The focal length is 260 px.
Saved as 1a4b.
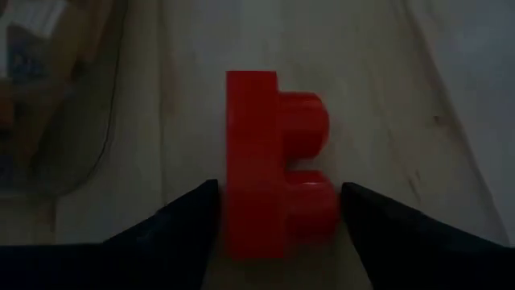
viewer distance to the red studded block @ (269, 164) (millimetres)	86
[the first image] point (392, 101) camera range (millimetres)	119
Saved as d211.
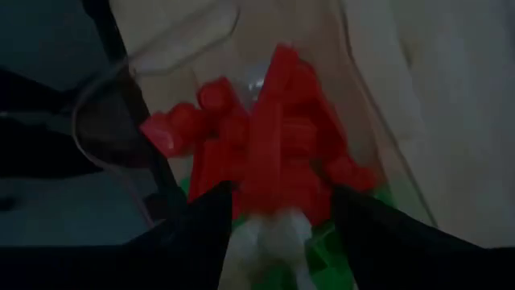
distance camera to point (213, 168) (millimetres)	191
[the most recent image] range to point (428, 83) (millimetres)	225
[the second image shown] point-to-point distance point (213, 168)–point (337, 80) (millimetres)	135
